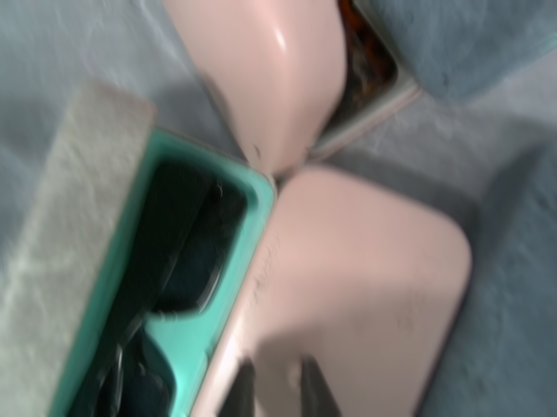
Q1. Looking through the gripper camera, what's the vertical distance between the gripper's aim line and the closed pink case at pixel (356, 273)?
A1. up by 3.1 cm

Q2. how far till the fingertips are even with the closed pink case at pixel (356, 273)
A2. around 1.2 cm

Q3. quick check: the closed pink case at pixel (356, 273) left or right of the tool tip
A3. right

